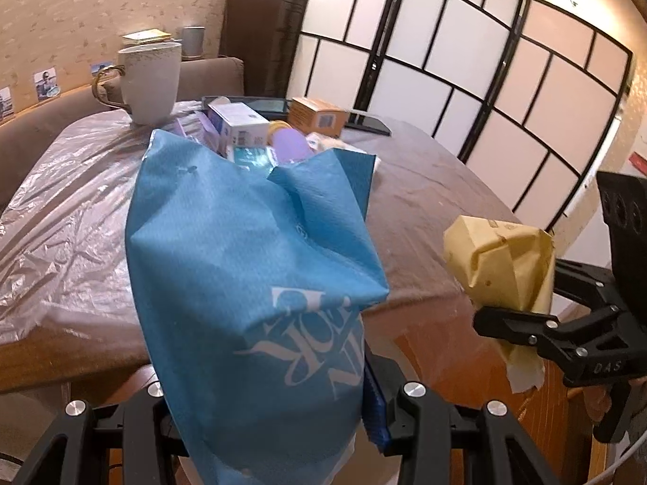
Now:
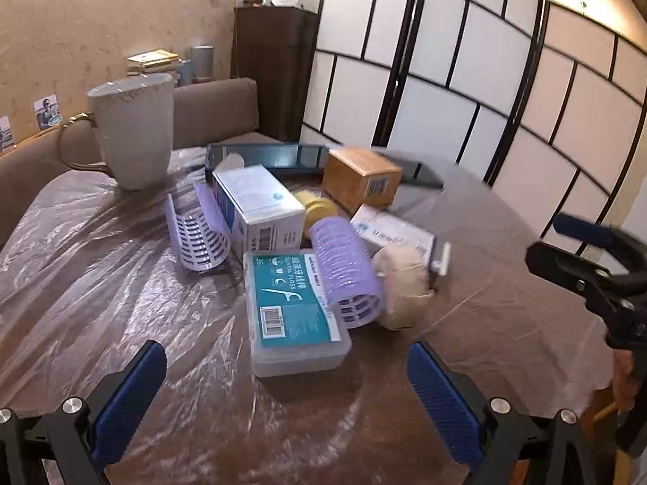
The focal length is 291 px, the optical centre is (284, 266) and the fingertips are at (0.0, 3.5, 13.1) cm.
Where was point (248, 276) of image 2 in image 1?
[229, 155]
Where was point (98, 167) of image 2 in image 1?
[122, 106]
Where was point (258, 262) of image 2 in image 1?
[236, 149]
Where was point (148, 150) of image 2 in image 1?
[161, 94]
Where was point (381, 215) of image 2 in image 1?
[327, 138]
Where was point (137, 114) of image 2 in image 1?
[156, 67]
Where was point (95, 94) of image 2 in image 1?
[124, 53]
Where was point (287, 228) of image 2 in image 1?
[257, 134]
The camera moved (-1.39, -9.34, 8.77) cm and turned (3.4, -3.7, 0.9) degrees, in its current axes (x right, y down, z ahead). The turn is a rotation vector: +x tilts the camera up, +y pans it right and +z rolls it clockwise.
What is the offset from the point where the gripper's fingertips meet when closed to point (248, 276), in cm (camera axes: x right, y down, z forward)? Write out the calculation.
In image 1: (229, 155)
Lens distortion: too large to triangulate
Depth ≈ 17.6 cm
Right of the camera = (x − centre x) × depth / focal length = (248 − 284) × 17.6 / 291 = -2.2 cm
Down from the camera = (y − centre y) × depth / focal length = (276 − 266) × 17.6 / 291 = 0.6 cm
From the fingertips = (right, down, depth) − fingertips = (-2.2, 0.6, 17.6) − (0.0, 3.5, 13.1) = (-2.2, -2.9, 4.5) cm
Is that point where the fingertips would close? no
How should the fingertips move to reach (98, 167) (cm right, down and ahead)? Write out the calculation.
In image 1: (122, 106)
Lens distortion: too large to triangulate
Depth ≈ 23.6 cm
Right of the camera ≈ -18.6 cm
Down from the camera ≈ -9.9 cm
From the fingertips = (right, down, depth) − fingertips = (-18.6, -9.9, 23.6) − (0.0, 3.5, 13.1) = (-18.6, -13.4, 10.5) cm
Is that point where the fingertips would close? no
